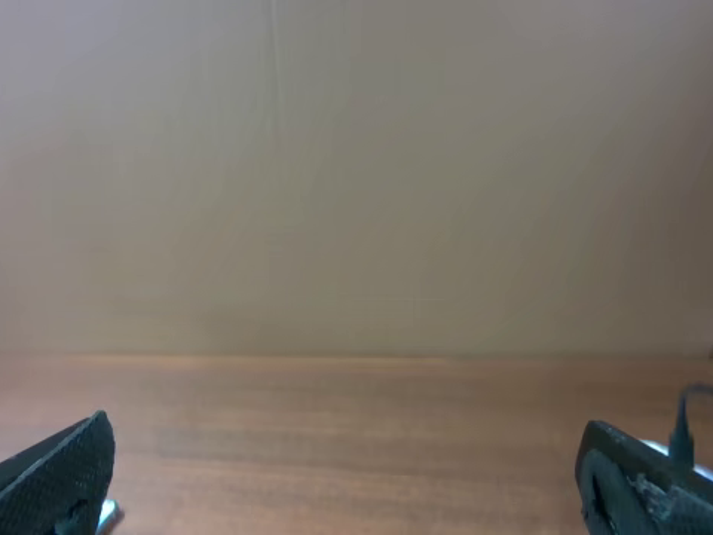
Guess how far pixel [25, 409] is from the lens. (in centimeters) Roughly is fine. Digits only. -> 60
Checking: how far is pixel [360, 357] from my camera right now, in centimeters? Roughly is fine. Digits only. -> 66
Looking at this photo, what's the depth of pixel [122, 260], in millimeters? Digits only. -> 692
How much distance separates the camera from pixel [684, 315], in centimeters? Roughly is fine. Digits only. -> 58
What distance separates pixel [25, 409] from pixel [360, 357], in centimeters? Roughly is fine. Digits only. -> 43
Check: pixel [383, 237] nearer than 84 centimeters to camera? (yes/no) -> yes
